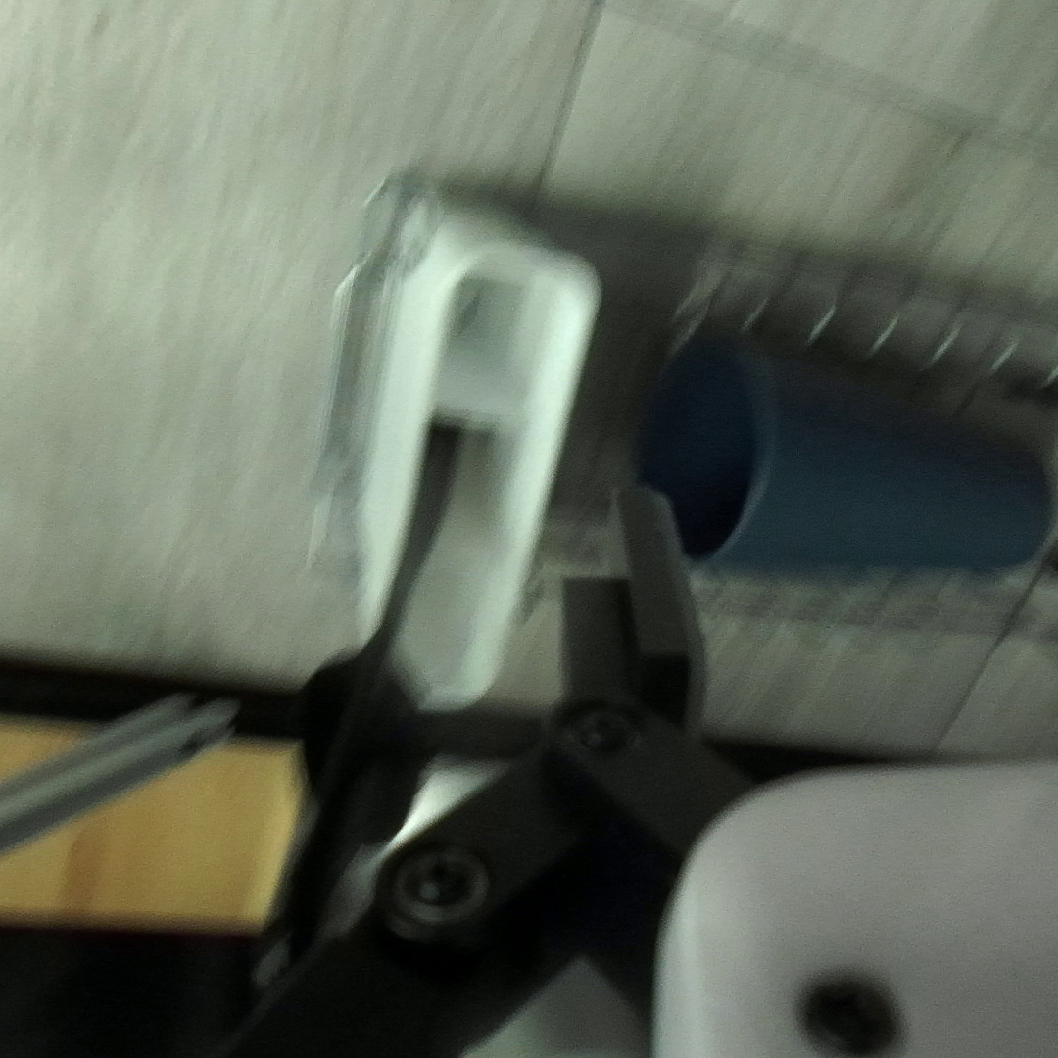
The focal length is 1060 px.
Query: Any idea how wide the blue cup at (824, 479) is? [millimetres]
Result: 68 millimetres
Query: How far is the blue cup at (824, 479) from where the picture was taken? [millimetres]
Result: 358 millimetres
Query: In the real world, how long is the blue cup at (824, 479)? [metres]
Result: 0.159 metres
